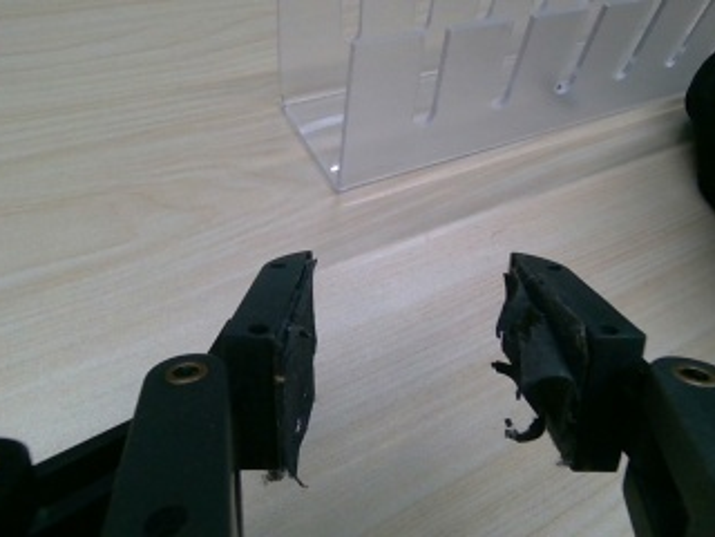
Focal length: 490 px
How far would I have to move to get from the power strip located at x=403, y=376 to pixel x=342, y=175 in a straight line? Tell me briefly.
I don't see a power strip.
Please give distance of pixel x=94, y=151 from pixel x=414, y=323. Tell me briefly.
Best guess: 15.4 cm.
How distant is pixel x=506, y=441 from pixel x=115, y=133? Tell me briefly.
Roughly 20.4 cm in a straight line.
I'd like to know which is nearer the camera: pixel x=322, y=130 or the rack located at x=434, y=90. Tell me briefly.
The rack located at x=434, y=90 is nearer the lens.
